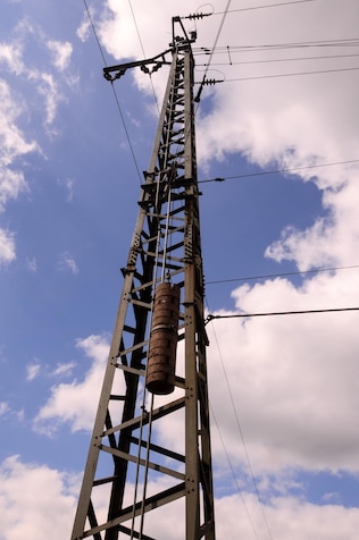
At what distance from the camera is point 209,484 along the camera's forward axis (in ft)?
21.1

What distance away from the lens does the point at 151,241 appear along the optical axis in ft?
27.9

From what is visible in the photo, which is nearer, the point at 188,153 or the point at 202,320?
the point at 202,320

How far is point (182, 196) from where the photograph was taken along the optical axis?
8.74 m

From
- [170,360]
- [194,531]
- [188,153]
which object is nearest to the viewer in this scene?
[194,531]

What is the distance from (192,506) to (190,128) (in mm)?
7642

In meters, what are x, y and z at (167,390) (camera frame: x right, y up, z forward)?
(-0.16, -1.62, 6.07)

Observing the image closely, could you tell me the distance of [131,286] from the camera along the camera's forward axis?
304 inches

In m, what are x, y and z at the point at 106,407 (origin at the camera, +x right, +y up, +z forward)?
(-1.05, -1.97, 6.44)

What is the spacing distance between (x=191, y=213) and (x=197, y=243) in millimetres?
574

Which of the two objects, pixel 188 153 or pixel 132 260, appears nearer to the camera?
pixel 132 260

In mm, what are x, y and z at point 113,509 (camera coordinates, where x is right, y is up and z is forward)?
(-981, -3527, 6707)

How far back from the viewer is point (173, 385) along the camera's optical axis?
6.01m

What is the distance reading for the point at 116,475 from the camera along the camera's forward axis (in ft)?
22.5

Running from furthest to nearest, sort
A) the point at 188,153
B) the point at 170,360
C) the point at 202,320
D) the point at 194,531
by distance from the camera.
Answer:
1. the point at 188,153
2. the point at 202,320
3. the point at 170,360
4. the point at 194,531

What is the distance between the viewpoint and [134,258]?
8.04 metres

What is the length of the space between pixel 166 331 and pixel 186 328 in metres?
0.61

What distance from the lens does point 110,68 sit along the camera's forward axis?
12.7 meters

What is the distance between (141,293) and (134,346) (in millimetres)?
1455

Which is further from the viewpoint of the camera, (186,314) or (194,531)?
(186,314)

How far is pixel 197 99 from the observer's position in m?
12.7

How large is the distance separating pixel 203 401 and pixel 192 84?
8.20 metres

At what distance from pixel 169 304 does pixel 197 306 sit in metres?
0.76
